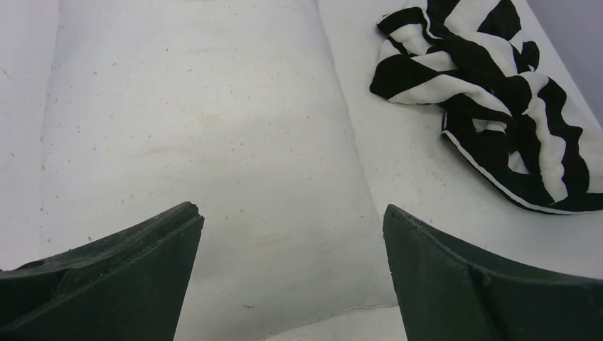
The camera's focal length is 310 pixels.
The camera is separated from the surface at (68, 121) by 8.4 inches.
In camera coordinates, the surface at (38, 143) has a depth of 14.8 inches.
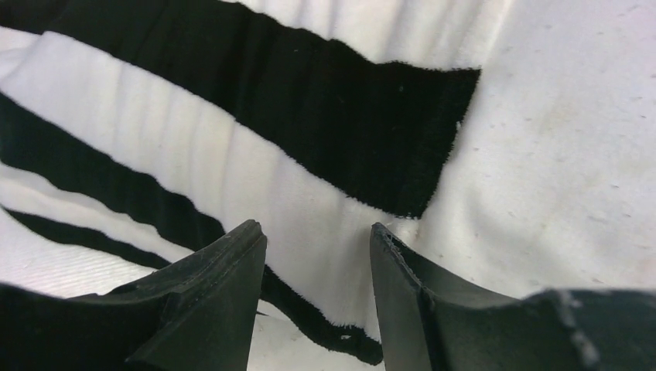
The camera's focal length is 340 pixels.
The camera is separated from the surface at (205, 324) by 3.1 inches.
In camera coordinates, the surface at (100, 33) has a depth of 8.9 inches.
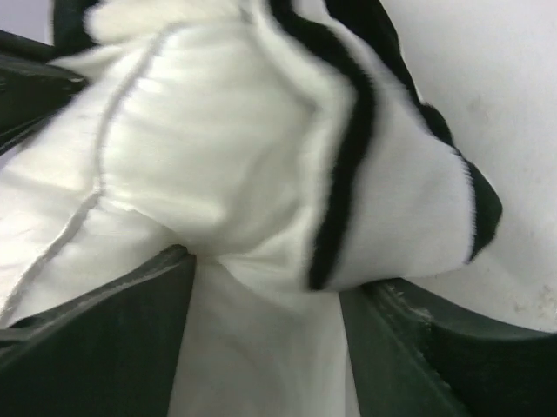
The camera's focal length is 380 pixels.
The camera is separated from the surface at (256, 173) by 5.0 inches.
In camera coordinates, the surface at (29, 82) has a depth of 6.5 inches.
